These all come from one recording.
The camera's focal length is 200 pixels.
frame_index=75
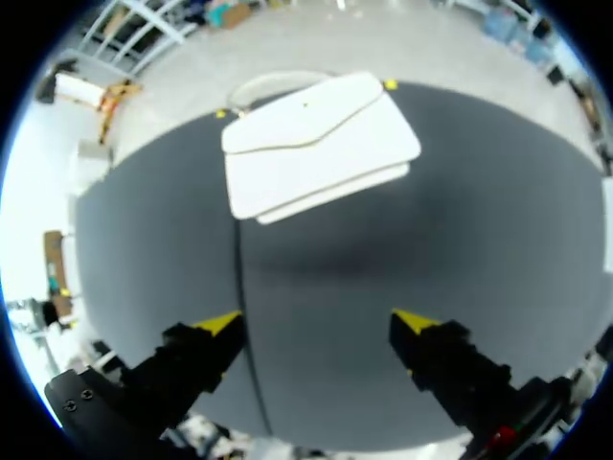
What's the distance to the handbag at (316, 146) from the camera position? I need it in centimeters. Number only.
17.9
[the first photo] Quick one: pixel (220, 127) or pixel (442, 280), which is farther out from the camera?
pixel (220, 127)
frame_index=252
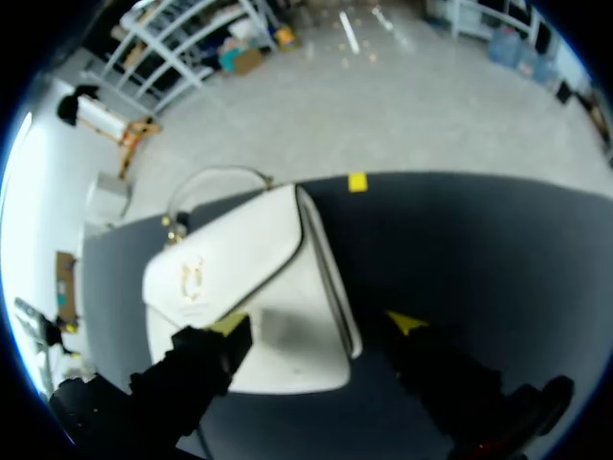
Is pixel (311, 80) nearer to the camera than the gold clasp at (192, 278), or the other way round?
gold clasp at (192, 278)
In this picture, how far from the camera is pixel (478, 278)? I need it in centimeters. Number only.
12.3
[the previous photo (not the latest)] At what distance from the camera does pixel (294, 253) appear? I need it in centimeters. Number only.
24.9
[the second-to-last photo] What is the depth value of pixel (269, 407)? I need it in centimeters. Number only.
27.0
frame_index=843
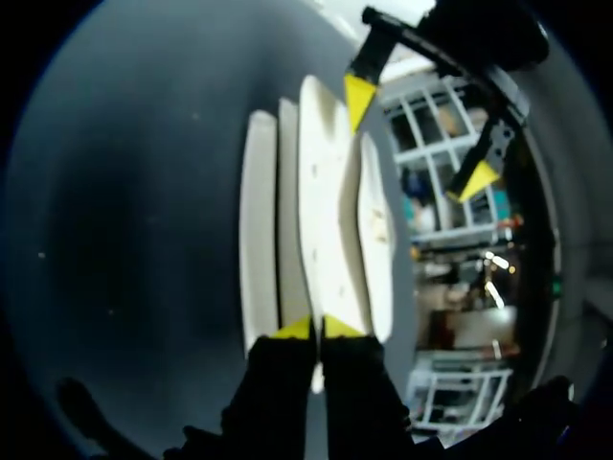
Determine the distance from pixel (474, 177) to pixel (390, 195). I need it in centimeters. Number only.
27.8
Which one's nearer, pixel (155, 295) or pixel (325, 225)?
pixel (155, 295)
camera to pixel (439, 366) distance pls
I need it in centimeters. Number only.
233.1
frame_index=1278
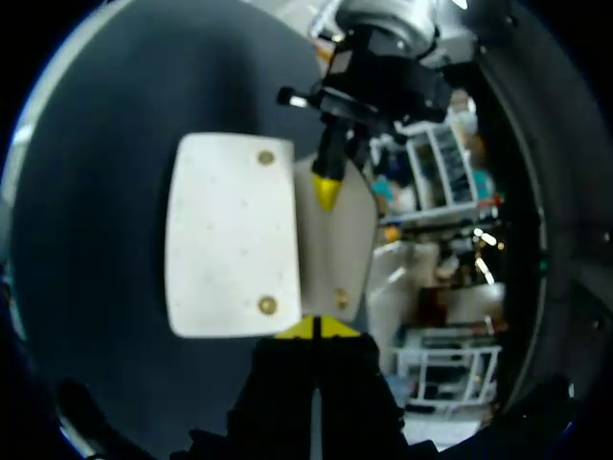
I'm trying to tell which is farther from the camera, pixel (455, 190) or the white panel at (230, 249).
pixel (455, 190)
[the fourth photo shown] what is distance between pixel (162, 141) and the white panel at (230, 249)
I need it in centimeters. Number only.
17.0
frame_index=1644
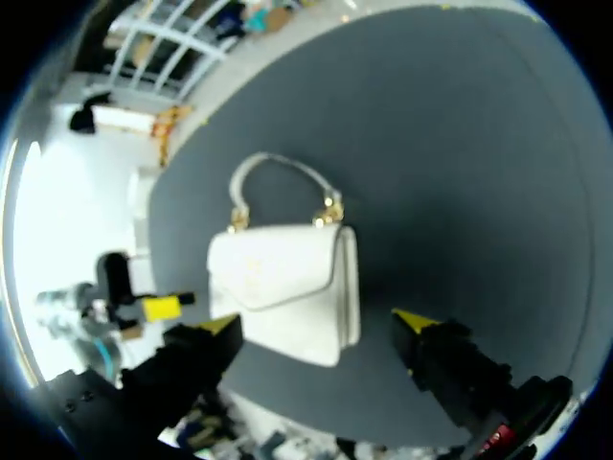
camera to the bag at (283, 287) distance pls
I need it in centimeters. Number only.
19.2
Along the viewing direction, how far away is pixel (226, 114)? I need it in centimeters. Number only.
33.6
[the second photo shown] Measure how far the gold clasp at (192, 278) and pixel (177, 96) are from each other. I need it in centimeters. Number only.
349.9
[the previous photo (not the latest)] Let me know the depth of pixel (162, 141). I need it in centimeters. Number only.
17.7
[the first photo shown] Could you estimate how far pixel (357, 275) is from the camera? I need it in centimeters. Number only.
23.6
